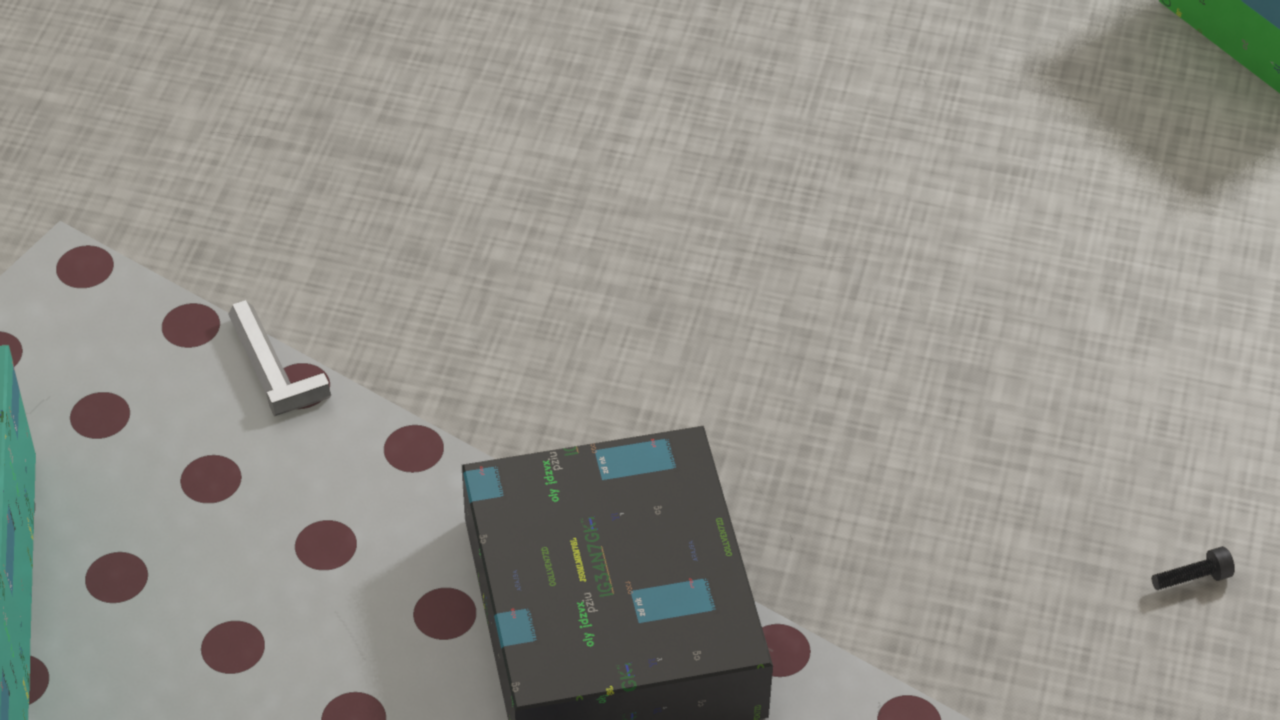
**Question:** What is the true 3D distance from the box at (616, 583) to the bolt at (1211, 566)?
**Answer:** 177 mm.

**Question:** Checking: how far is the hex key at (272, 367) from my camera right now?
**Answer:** 879 mm.

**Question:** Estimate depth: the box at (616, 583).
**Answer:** 803 mm.

